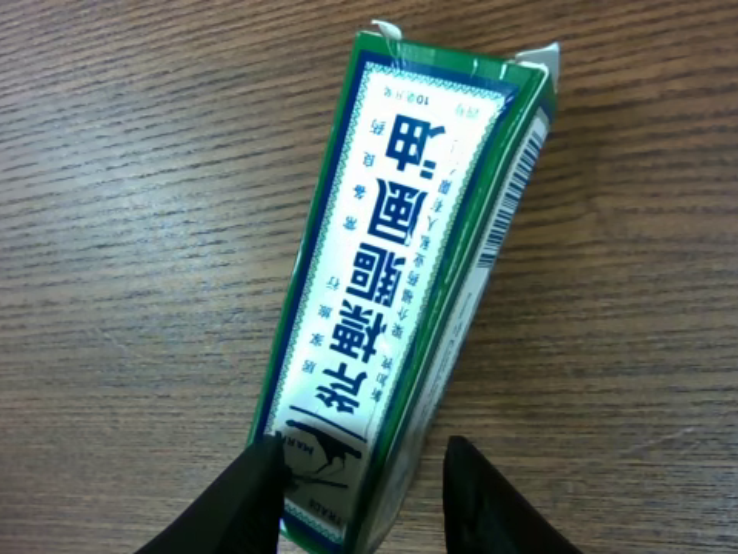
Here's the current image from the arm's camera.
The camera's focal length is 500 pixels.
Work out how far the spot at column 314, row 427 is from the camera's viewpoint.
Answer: About 8.8 cm.
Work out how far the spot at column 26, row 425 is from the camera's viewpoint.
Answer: About 14.1 cm.
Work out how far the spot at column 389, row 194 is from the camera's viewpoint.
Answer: About 8.0 cm.
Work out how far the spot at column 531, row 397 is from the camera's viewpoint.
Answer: About 10.8 cm.
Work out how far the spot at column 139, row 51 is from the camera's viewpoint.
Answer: About 12.1 cm.
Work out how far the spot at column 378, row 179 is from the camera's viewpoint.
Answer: About 8.0 cm.
